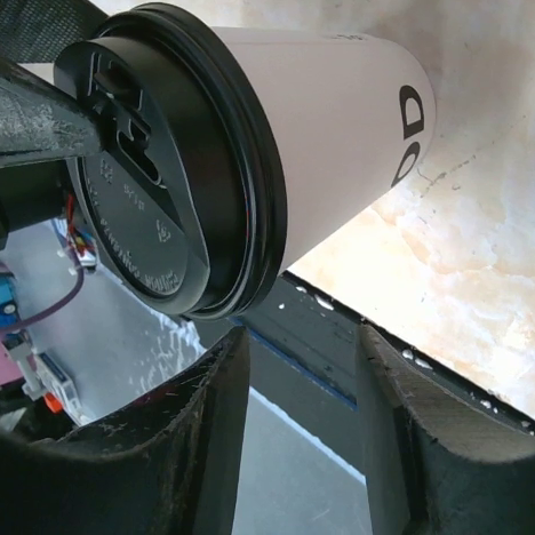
The TCP must translate sideways to align with the black lid, by 1.1 in left.
